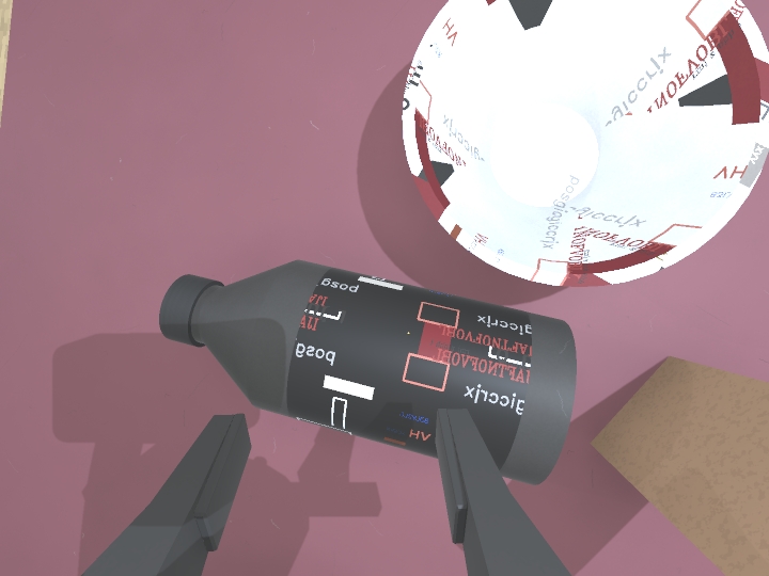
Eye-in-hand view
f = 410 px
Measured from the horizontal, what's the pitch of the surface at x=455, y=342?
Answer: ~29°
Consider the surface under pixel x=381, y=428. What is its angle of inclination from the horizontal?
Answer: ~38°
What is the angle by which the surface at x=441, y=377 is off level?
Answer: ~9°
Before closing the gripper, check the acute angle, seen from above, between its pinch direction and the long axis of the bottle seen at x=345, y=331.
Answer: ~14°
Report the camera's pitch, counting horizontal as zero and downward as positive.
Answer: ~83°
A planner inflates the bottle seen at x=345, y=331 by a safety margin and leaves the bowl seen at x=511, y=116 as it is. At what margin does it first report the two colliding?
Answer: ~1.6 centimetres
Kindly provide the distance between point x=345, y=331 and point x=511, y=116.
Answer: ~12.9 centimetres
